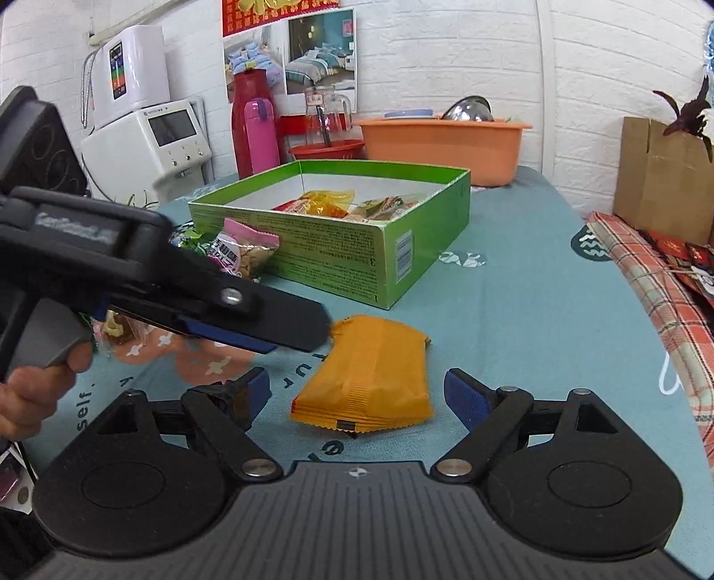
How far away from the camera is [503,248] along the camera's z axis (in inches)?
12.87

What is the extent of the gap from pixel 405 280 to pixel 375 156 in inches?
15.15

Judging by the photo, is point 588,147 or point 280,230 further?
point 588,147

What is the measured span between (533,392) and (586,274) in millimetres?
174

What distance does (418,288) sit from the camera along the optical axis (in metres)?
0.278

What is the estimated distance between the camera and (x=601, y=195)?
0.644m

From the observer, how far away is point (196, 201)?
363 mm

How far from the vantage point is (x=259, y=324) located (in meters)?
0.104

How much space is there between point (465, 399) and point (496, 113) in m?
0.751

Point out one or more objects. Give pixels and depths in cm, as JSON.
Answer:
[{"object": "orange packet", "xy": [370, 375], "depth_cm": 15.8}, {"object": "green box", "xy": [338, 249], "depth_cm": 24.9}]

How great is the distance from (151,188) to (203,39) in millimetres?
491

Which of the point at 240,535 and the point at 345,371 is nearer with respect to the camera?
the point at 240,535

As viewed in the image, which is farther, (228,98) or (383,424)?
(228,98)

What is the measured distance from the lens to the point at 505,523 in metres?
0.040

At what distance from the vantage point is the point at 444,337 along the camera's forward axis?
8.75 inches

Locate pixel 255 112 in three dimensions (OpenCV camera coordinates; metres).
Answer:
(-0.219, -0.375, 0.604)

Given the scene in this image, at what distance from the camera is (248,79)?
649 millimetres

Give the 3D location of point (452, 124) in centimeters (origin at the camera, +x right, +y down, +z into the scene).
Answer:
(14.4, -25.8, 45.7)
